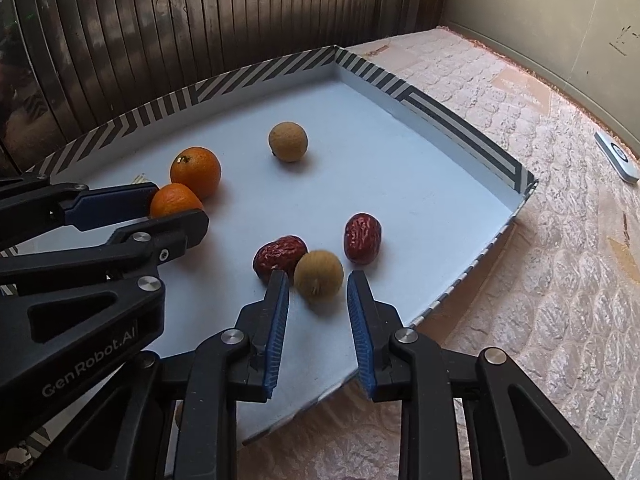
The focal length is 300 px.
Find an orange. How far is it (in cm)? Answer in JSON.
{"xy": [197, 169], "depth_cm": 16.0}
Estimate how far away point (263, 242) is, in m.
0.163
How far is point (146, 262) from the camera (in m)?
0.088
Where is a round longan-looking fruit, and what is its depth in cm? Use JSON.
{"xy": [319, 272], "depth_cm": 12.2}
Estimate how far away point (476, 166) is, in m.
0.197
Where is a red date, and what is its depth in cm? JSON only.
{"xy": [362, 229], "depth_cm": 15.0}
